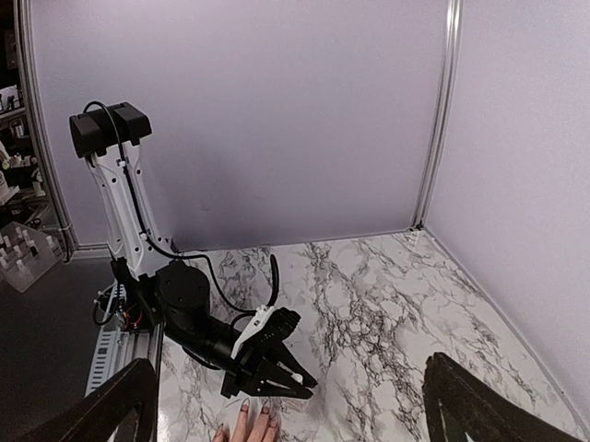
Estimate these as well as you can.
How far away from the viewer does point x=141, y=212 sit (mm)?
372 millimetres
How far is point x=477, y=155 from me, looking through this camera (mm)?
677 millimetres
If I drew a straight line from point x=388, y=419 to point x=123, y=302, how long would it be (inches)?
21.6 inches
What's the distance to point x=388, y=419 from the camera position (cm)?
40.7 centimetres
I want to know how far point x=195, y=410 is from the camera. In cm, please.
41.5 centimetres
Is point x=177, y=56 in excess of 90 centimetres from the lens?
no
